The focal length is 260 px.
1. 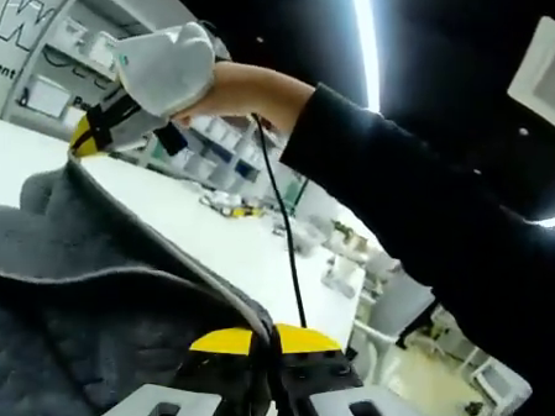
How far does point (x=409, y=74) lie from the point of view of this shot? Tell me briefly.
Maybe 2.53 m.
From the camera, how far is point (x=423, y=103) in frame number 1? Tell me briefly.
Approximately 2.91 m.
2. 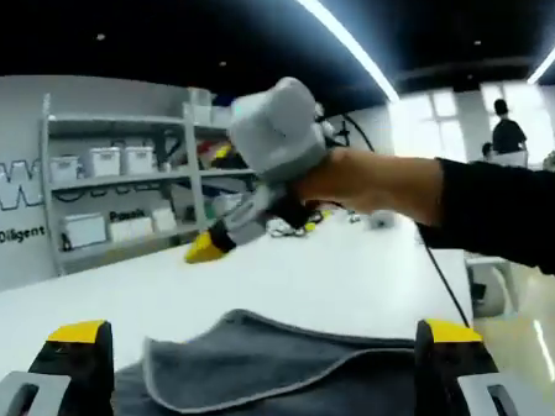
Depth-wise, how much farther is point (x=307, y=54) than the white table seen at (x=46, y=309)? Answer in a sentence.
That's about 2.86 m.
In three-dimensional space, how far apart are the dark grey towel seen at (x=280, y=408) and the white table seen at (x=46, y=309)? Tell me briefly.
approx 0.65 m
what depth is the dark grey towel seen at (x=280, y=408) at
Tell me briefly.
Close to 0.20 m.
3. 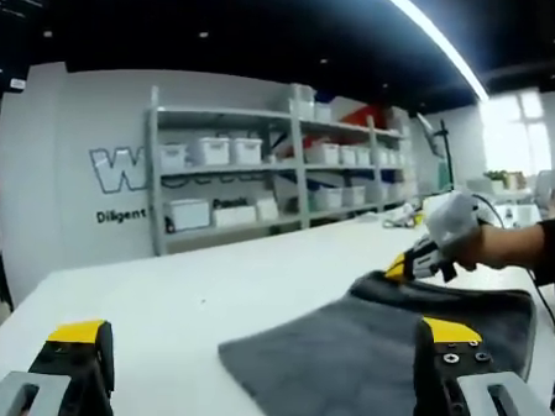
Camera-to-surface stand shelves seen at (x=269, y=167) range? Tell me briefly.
Approximately 2.57 m.
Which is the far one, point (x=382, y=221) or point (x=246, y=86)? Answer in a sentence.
Point (x=246, y=86) is further away.
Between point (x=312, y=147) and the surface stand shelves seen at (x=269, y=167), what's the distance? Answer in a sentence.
It's about 0.90 m.
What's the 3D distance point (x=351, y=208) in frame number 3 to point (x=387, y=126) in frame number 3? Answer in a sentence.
My estimate is 2.36 m.
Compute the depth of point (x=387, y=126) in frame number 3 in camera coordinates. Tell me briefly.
Depth: 4.64 m.
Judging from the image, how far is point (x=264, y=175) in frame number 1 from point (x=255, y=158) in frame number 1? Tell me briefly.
Somewhere around 0.85 m.
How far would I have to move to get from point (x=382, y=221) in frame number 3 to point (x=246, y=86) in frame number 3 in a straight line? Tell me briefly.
About 2.69 m.
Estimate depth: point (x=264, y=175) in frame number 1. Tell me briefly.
5.10 m, roughly.
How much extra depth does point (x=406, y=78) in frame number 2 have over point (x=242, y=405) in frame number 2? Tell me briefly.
Approximately 3.82 m.
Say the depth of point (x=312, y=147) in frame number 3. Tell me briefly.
About 3.22 m.
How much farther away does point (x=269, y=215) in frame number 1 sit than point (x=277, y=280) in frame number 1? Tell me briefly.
Estimated 0.99 m.
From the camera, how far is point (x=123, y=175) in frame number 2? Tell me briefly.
2.00 m or so.
